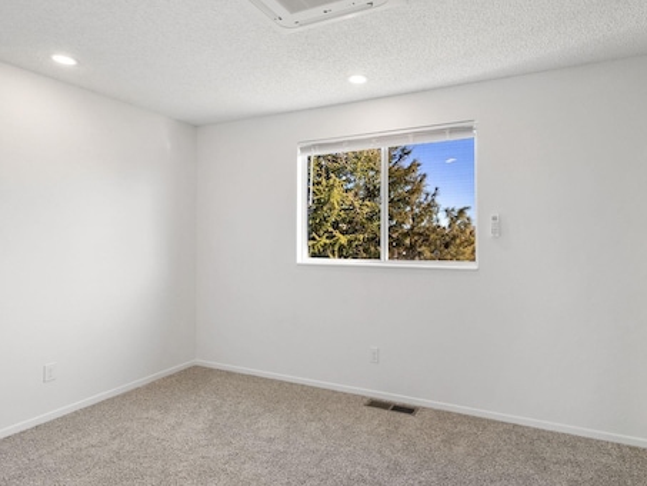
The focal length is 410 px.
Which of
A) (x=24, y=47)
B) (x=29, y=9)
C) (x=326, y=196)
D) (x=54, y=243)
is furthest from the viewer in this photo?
(x=326, y=196)

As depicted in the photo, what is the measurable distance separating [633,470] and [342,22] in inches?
115

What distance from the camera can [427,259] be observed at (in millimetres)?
3245

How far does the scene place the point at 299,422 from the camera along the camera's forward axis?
2.93m

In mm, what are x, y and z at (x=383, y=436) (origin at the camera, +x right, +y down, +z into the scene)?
(405, 1272, 2667)

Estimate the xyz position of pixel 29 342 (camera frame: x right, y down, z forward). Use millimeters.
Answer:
(-2002, 687, 3068)

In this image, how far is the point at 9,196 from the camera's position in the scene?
9.73 feet

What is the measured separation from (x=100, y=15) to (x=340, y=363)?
2838 mm

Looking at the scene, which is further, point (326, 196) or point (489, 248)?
point (326, 196)

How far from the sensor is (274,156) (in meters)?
3.88

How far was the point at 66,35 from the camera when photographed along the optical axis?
8.17 feet

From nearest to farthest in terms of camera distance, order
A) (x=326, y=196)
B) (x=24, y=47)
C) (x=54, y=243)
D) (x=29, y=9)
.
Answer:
(x=29, y=9), (x=24, y=47), (x=54, y=243), (x=326, y=196)

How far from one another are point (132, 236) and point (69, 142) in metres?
0.87

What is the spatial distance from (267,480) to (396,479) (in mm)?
688

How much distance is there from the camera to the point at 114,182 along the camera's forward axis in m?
3.63

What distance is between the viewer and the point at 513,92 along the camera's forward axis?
2785mm

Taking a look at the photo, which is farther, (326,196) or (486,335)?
(326,196)

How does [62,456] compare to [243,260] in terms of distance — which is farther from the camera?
[243,260]

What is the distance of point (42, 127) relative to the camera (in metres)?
3.14

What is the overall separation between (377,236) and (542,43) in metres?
1.81

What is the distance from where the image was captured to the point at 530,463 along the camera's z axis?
2244mm

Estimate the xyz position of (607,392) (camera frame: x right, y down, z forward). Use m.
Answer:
(1.83, 0.96, 2.46)

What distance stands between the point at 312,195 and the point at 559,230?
2.12 meters
